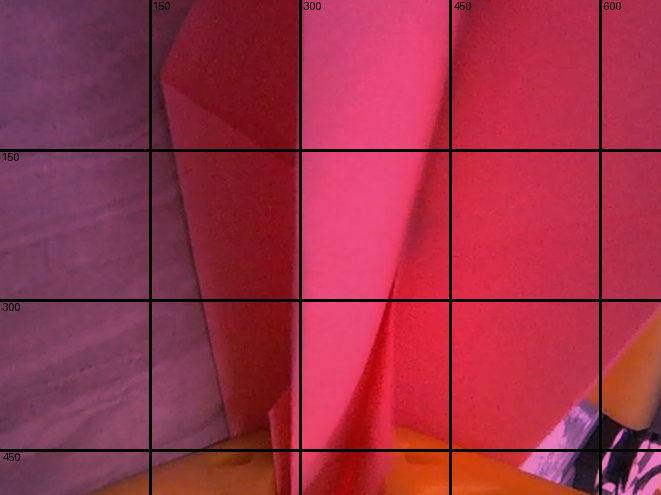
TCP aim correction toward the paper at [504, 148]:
Right: 20 millimetres and up: 52 millimetres.
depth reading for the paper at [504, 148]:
67 millimetres.
